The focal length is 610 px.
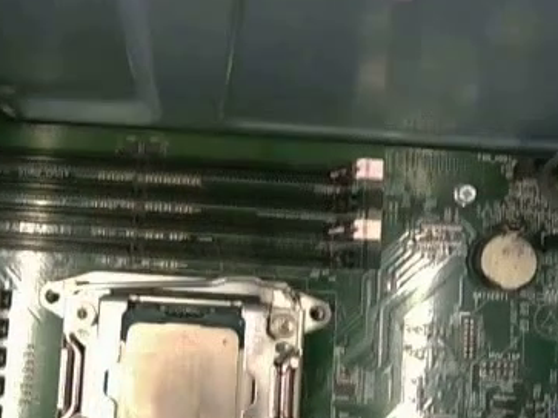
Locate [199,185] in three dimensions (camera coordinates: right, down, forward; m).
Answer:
(-0.029, -0.008, 0.218)

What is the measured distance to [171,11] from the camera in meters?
0.136

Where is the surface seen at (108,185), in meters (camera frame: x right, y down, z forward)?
(-0.061, -0.009, 0.213)

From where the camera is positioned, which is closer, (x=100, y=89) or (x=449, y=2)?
(x=449, y=2)

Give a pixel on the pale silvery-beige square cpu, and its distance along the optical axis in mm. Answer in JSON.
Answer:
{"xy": [174, 380], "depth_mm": 201}

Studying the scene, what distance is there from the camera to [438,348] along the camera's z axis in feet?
0.734

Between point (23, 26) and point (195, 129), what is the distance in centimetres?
8.4

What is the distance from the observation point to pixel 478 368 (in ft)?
0.738

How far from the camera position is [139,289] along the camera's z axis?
208 millimetres

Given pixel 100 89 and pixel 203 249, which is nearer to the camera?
pixel 100 89

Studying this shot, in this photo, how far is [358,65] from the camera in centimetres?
16.5

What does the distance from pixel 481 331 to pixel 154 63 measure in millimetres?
148

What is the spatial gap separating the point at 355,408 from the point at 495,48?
0.127m

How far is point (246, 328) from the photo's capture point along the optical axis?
0.208 metres

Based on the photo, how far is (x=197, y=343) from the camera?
20.3 cm

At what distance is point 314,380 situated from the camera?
21.5 centimetres

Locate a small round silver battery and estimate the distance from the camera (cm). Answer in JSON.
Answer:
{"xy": [508, 260], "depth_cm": 22.5}

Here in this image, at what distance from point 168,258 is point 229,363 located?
0.042 meters

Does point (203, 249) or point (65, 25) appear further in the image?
point (203, 249)
